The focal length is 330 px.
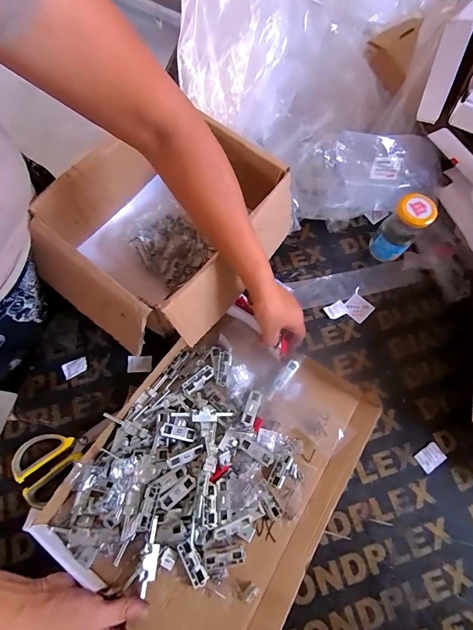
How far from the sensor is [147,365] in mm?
534

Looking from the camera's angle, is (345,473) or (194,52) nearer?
(345,473)

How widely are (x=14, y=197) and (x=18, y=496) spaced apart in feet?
1.375

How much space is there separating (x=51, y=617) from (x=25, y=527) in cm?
15.2

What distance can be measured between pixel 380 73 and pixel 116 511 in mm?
894

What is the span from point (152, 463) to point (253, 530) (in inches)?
6.48

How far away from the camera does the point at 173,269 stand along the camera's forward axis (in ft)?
1.817

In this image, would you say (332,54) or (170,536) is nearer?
(170,536)

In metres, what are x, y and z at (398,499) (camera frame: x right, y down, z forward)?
(0.237, 0.271, 0.479)

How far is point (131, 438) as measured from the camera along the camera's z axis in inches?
18.61

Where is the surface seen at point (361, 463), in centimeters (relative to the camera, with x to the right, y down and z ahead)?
(19.1, 22.7, 49.9)

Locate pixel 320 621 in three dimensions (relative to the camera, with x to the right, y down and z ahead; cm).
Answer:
(11.1, 40.1, 42.7)

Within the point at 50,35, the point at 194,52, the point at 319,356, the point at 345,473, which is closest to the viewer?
the point at 50,35

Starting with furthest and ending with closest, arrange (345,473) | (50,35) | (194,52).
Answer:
(194,52), (345,473), (50,35)

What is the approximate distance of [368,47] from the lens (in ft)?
2.149

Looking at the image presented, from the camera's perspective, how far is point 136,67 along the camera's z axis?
25.7 cm

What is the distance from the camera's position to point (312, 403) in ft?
1.699

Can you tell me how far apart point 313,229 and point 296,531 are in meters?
0.506

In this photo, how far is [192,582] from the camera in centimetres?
40.0

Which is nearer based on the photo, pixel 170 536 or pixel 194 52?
pixel 170 536

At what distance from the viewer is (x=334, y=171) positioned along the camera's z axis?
60.6 cm

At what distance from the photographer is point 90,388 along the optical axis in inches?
20.56

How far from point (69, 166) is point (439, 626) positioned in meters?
0.789
